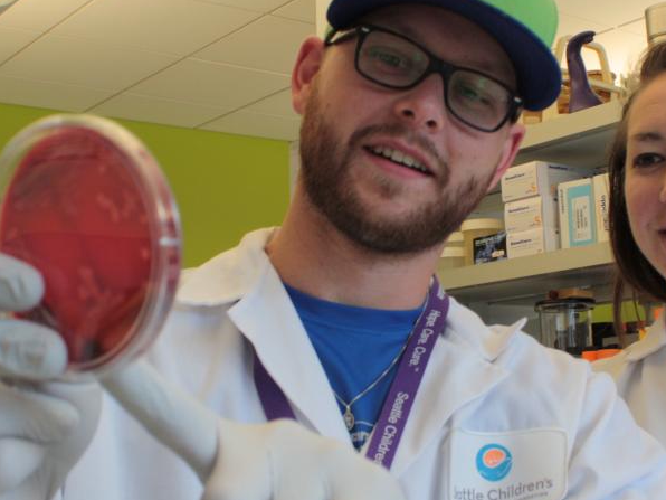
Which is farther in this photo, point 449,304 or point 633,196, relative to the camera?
point 633,196

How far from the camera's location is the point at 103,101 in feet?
21.9

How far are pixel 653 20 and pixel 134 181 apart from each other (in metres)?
2.79

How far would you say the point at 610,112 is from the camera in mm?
2890

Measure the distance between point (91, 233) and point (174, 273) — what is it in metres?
0.06

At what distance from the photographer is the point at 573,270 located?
3066 mm

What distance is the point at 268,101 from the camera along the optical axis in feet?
22.1

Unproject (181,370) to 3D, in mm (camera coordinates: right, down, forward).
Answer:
(-172, 137, 1321)

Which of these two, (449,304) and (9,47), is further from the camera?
(9,47)

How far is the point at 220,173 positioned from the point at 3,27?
2232mm

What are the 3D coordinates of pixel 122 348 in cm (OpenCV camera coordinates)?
(-12, 6, 69)

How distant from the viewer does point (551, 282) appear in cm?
333

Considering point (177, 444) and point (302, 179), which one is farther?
point (302, 179)

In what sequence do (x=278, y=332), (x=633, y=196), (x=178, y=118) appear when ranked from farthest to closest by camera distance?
(x=178, y=118) → (x=633, y=196) → (x=278, y=332)

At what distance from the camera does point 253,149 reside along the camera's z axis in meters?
7.63

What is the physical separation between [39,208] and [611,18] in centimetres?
505

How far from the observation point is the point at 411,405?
1355mm

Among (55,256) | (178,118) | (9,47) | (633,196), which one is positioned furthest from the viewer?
(178,118)

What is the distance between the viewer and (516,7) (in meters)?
1.32

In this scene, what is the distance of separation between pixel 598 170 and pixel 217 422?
2814mm

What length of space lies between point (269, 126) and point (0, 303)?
6745 millimetres

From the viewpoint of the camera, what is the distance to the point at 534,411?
4.49 feet

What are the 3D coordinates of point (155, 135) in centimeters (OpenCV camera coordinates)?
(-111, -72, 719)
